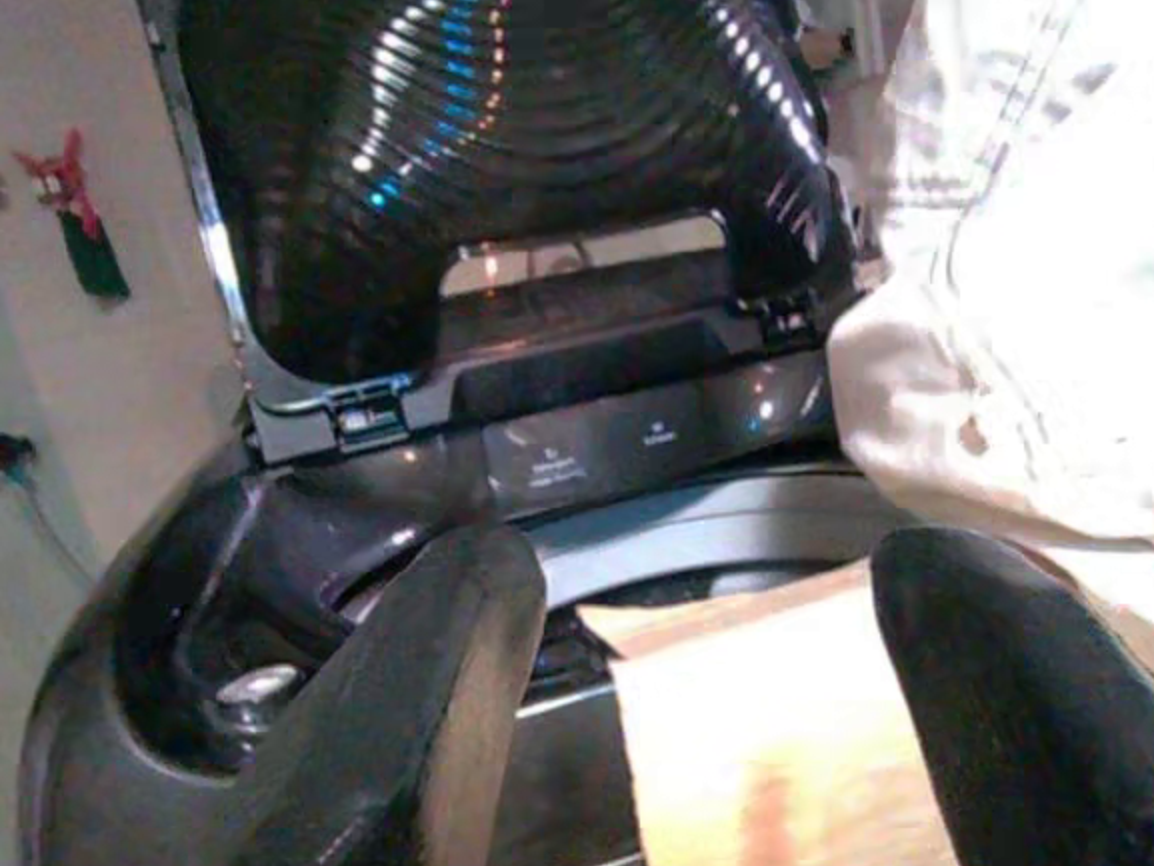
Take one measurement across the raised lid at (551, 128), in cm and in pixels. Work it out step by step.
Real size ≈ 38.5 cm
Endpoints: (218, 200), (799, 75)
Size in pixels = √((799 - 218)² + (200 - 75)²) = 594 px
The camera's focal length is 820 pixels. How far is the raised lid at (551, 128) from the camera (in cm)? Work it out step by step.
Distance from the camera = focal length · real size / size in pixels = 820 · 38.5 / 594 = 53.1 cm
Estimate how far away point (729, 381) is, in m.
0.644
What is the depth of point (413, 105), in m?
0.487
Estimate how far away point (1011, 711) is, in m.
0.069
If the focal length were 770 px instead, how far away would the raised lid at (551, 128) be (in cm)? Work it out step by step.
Distance from the camera = focal length · real size / size in pixels = 770 · 38.5 / 594 = 49.9 cm
